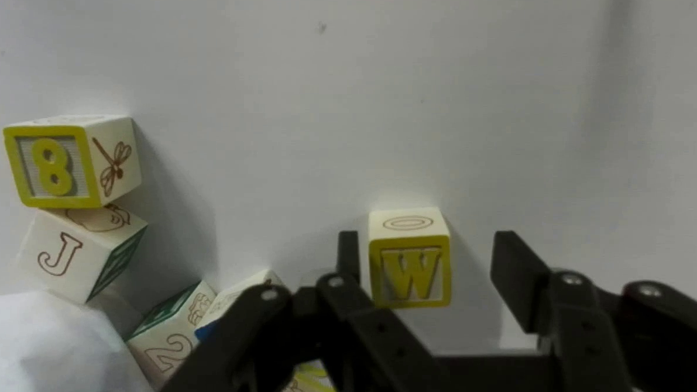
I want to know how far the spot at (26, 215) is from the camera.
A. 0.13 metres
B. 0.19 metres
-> B. 0.19 metres
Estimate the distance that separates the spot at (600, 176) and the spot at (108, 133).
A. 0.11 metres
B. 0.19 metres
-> B. 0.19 metres
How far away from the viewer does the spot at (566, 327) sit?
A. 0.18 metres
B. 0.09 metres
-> B. 0.09 metres
